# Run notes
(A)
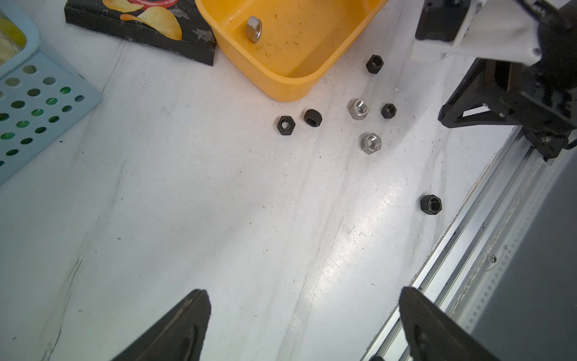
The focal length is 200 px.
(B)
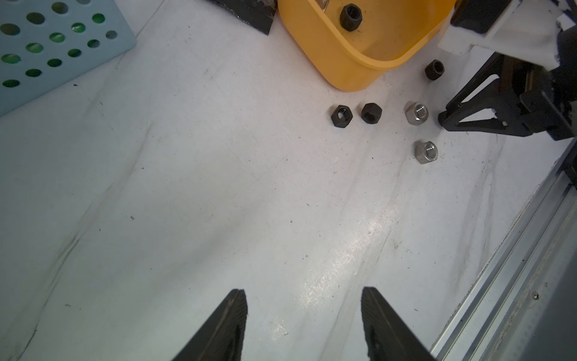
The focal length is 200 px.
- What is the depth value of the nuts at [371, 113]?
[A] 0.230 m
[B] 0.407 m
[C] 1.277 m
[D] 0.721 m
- [A] 0.230 m
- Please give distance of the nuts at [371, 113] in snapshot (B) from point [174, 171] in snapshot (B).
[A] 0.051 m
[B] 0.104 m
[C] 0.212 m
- [C] 0.212 m
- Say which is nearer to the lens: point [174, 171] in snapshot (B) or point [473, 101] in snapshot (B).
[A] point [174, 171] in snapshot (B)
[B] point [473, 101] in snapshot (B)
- [A] point [174, 171] in snapshot (B)
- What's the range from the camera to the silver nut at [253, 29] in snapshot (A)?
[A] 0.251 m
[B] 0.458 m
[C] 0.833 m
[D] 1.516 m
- [A] 0.251 m
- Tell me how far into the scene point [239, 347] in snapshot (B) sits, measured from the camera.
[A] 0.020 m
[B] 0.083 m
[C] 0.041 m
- [B] 0.083 m
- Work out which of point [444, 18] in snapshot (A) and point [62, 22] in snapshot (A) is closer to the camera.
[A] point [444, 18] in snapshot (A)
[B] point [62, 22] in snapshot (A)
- [A] point [444, 18] in snapshot (A)
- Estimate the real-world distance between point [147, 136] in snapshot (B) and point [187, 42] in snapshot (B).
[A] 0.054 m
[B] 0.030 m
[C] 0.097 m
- [C] 0.097 m
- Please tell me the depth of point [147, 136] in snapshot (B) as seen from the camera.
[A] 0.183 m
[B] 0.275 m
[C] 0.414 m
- [A] 0.183 m
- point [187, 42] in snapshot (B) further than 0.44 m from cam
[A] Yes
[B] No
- [B] No
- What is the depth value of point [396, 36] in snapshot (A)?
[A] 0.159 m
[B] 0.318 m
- [B] 0.318 m
